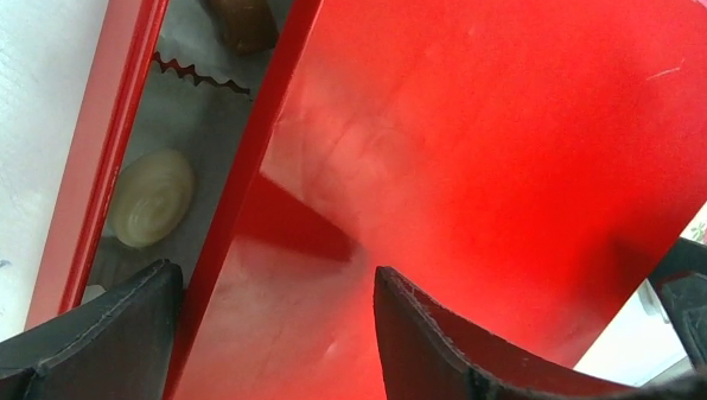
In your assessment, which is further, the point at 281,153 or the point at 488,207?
the point at 488,207

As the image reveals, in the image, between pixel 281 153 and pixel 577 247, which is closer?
pixel 281 153

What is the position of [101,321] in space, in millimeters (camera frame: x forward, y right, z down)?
(90, -47, 23)

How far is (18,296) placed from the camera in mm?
177

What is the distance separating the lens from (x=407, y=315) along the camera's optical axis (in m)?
0.10

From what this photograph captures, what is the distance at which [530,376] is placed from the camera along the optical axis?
0.07m

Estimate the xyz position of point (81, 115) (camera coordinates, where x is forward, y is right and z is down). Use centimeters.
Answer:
(15.7, -8.8, -2.7)

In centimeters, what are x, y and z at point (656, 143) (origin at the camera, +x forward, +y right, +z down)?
(19.6, 10.7, -2.0)

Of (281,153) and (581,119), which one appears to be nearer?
(281,153)

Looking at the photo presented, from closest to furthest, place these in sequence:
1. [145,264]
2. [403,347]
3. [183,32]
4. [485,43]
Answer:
[403,347], [485,43], [183,32], [145,264]

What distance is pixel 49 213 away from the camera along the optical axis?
0.17m

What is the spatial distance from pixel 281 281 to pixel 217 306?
0.02 metres

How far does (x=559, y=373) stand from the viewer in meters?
0.08

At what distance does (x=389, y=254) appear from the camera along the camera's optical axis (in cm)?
15.7

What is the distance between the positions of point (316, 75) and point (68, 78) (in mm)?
91

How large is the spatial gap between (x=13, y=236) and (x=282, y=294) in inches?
4.09

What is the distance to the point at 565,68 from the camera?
15.8 cm

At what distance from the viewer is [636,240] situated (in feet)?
0.72

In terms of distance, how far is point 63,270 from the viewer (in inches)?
5.08

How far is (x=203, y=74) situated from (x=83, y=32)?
4.0cm

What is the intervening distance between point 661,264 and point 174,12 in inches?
9.08

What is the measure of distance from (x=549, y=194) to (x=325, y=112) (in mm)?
92

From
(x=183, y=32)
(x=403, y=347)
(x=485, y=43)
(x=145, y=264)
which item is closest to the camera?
(x=403, y=347)
